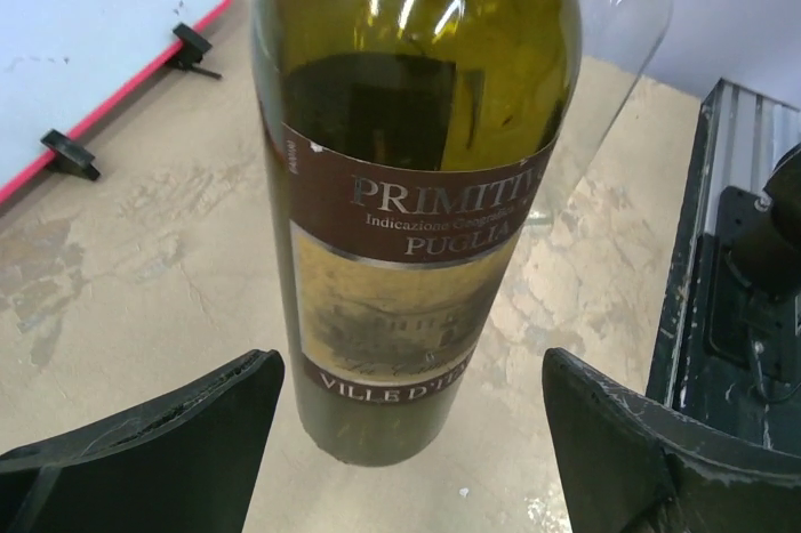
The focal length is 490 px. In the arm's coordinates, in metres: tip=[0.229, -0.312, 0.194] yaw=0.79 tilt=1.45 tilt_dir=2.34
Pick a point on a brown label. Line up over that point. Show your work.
Brown label: at (405, 234)
Spot straight below the gripper: (408, 361)
Gap right in the image ≈ -0.006 m
Gap up in the image ≈ 0.006 m
Image right, in the arm's axes = (cos(yaw), sin(yaw)) = (cos(0.79), sin(0.79)) = (0.704, 0.710)
Image up, in the arm's axes = (-sin(yaw), cos(yaw)) = (-0.710, 0.704)
Move = gap right × image right + gap up × image up = -0.006 × (0.704, 0.710) + 0.006 × (-0.710, 0.704) = (-0.008, 0.000) m
New position = tip + move = (0.229, -0.312) + (-0.008, 0.000) = (0.221, -0.312) m
Distance to move = √((-0.008)² + 0.000²) = 0.008 m
Lined up before moving (within 0.02 m)? 0.008 < 0.02, so yes
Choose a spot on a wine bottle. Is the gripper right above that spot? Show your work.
Wine bottle: at (415, 88)
Spot straight below the gripper: (408, 361)
Gap right in the image ≈ -0.007 m
Gap up in the image ≈ 0.017 m
Image right, in the arm's axes = (cos(yaw), sin(yaw)) = (cos(0.79), sin(0.79)) = (0.704, 0.710)
Image up, in the arm's axes = (-sin(yaw), cos(yaw)) = (-0.710, 0.704)
Move = gap right × image right + gap up × image up = -0.007 × (0.704, 0.710) + 0.017 × (-0.710, 0.704) = (-0.017, 0.007) m
New position = tip + move = (0.229, -0.312) + (-0.017, 0.007) = (0.212, -0.305) m
Distance to move = √((-0.017)² + 0.007²) = 0.018 m
Lined up (within 0.02 m)? 0.018 < 0.02, so yes
